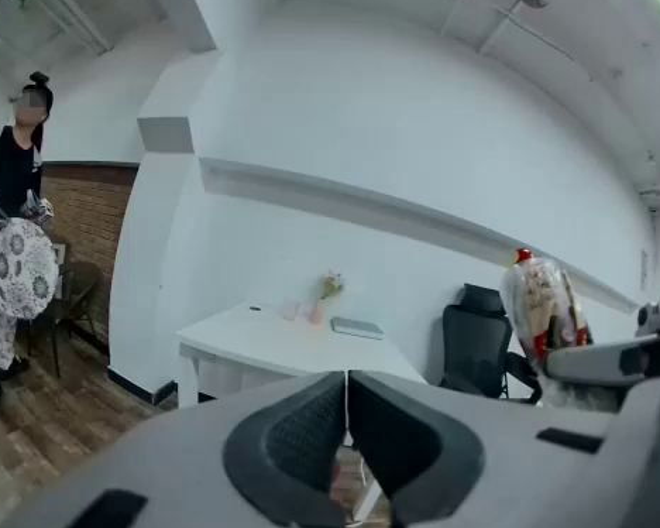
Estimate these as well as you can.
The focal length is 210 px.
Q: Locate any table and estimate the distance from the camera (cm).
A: (299, 345), 74.4 cm
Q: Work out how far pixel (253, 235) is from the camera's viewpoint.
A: 118.2 cm from the camera.
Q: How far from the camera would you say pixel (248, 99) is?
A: Depth: 103.8 cm.
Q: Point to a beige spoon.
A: I can't tell, because I don't see any beige spoon.
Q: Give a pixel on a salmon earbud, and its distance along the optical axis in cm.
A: The camera can't see the salmon earbud from here.
